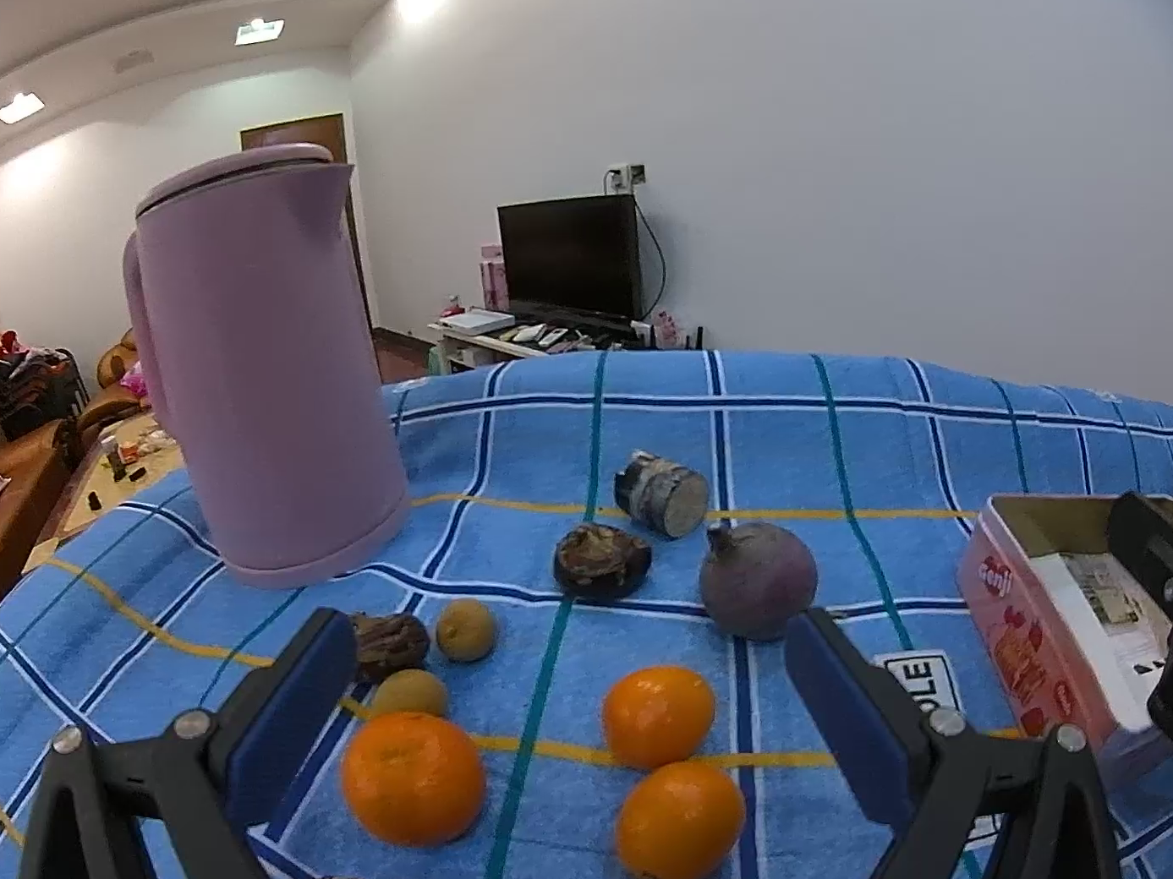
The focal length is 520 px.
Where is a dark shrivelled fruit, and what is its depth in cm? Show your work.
Position in the image: (599, 560)
Edge pixels: (558, 544), (640, 582)
Span in the image = √((640 - 558)² + (582 - 544)²) = 90 px
Real span ≈ 4.2 cm
Distance from the camera = focal length · real span / span in the image = 520 · 4.2 / 90 = 24.3 cm
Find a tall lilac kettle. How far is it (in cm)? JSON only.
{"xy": [255, 351], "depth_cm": 21.3}
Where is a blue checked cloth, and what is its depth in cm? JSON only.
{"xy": [871, 457], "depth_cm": 29.2}
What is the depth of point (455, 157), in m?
2.43
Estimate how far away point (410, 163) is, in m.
2.83
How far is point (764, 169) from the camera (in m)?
1.26
